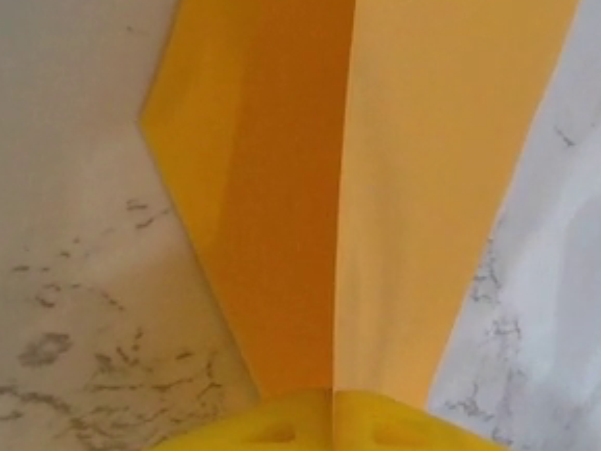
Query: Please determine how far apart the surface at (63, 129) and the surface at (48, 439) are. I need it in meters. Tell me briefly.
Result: About 0.037 meters apart.
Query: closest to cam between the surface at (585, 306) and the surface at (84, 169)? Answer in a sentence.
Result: The surface at (84, 169) is the nearer one.
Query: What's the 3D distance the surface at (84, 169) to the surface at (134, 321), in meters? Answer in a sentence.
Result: It's about 0.023 meters.
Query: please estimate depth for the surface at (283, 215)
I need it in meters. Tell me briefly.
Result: Estimated at 0.098 meters.
